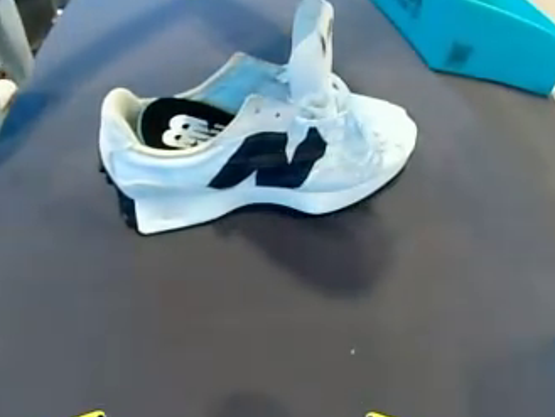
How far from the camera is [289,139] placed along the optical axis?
27.6cm

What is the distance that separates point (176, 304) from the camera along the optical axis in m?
0.271

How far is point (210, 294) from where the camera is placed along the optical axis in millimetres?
278

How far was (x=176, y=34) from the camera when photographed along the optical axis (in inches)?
20.09

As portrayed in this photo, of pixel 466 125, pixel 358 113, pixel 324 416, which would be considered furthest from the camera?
pixel 466 125

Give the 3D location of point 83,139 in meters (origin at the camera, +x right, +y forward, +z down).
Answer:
(-0.224, 0.375, -0.093)

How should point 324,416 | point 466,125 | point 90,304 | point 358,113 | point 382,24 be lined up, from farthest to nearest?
point 382,24, point 466,125, point 358,113, point 90,304, point 324,416

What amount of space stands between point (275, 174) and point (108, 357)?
7.90 inches

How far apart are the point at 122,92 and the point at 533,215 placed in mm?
449

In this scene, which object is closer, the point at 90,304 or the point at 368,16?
the point at 90,304

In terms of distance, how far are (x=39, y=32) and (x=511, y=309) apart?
8.501 feet

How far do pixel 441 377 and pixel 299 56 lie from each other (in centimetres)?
26.7

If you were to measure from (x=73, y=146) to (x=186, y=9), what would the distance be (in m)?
0.366

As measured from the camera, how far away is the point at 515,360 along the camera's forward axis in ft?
0.848

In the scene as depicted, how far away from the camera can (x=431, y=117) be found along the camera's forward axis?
1.390 ft

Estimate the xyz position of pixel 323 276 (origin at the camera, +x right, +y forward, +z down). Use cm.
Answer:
(3.9, 29.2, 5.5)

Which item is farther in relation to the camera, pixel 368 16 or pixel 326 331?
pixel 368 16

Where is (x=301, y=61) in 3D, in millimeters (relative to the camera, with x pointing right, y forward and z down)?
(18, 230, -102)

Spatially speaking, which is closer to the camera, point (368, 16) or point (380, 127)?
point (380, 127)

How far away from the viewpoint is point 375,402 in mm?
236

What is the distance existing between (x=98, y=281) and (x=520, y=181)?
0.493m

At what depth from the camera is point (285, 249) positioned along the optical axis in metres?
0.304

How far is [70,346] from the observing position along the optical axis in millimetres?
243
